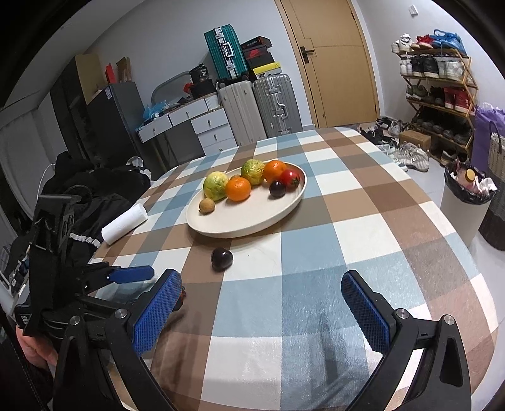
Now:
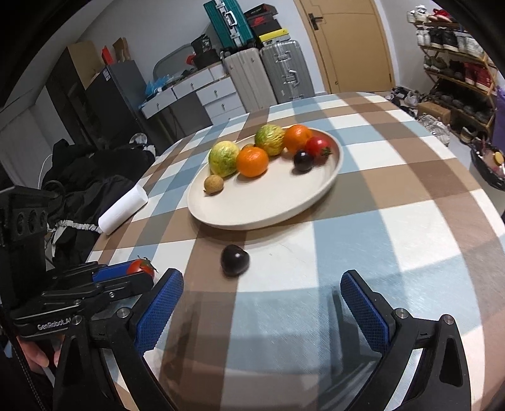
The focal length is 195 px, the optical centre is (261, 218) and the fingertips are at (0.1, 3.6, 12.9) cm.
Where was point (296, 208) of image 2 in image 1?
[267, 221]
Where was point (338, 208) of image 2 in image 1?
[301, 222]
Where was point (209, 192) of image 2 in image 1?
[203, 211]
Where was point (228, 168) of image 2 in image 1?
[219, 194]
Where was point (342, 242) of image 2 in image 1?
[302, 246]
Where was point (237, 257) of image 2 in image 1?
[224, 255]
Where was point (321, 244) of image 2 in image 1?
[286, 248]
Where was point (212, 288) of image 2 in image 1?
[203, 280]
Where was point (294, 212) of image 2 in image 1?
[267, 224]
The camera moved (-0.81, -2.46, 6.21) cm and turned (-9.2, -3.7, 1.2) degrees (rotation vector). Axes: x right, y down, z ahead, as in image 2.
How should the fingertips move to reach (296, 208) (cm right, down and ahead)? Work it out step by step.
Match in image 1: (267, 221)
Lens distortion: small
With the camera's turn undone = (267, 221) rotated by (9.2, 3.7, -1.2) degrees = (280, 189)
Parallax in y = 189 − 208 = -19 px
Pixels from centre = 189 − 218 = -29 px
Depth = (focal length × move down − pixels from centre × move ahead) / parallax = (195 × (-2.46) − (-29) × 6.21) / (-19) = (-479.7 − (-180.09)) / (-19) = -299.61 / (-19) = 15.8 cm
Right of the camera = (x − centre x) × depth / focal length = (296 − 261) × 15.8 / 195 = 2.8 cm
Down from the camera = (y − centre y) × depth / focal length = (208 − 218) × 15.8 / 195 = -0.8 cm
Offset = (right, down, depth) − fingertips = (2.8, -0.8, 15.8) − (0.1, 3.6, 12.9) = (2.7, -4.4, 2.9) cm
Would the fingertips close on that exact spot? no
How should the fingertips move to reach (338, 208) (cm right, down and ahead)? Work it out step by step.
Match in image 1: (301, 222)
Lens distortion: too large to triangulate
Depth by eye ≈ 17.7 cm
Right of the camera ≈ 7.3 cm
Down from the camera ≈ -1.0 cm
Offset = (right, down, depth) − fingertips = (7.3, -1.0, 17.7) − (0.1, 3.6, 12.9) = (7.2, -4.6, 4.8) cm
Would the fingertips close on that exact spot? no
